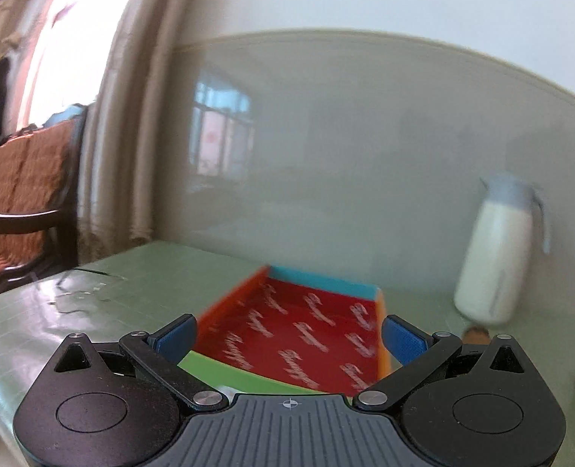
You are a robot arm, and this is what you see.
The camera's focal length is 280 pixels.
the shallow tray seen at (298,327) distance from viewpoint (m) = 0.346
estimated 3D distance, the shallow tray seen at (298,327) to the jug seen at (497,252) (m) = 0.353
the point at (154,94) range from camera (m) = 0.591
